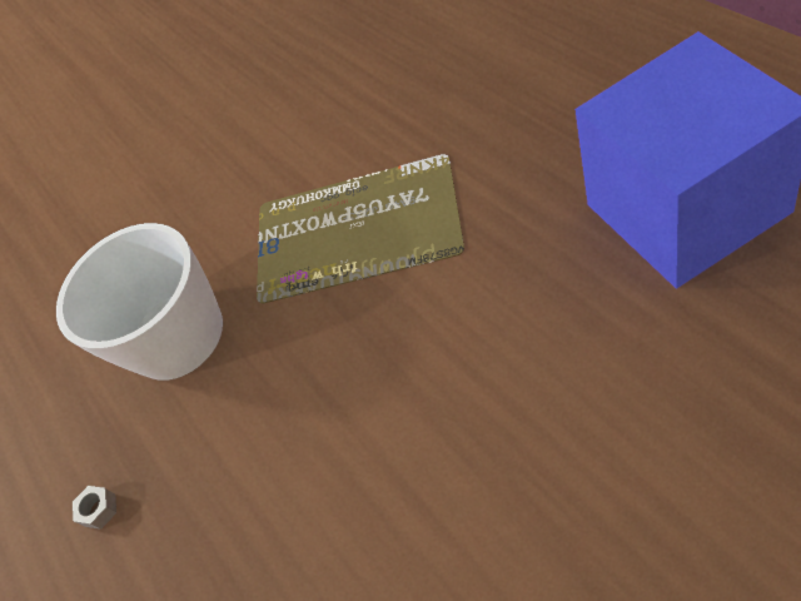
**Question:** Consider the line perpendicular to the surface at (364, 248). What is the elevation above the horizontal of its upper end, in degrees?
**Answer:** 90 deg

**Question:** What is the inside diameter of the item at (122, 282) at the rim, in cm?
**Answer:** 4.9 cm

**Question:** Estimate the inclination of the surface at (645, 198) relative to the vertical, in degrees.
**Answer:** 0 deg

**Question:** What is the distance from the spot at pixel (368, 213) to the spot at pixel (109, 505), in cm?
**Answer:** 14.8 cm

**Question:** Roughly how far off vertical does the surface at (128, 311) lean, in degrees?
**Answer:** 13 deg

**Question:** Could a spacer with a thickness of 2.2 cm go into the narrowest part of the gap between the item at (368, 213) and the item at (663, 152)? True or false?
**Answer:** True

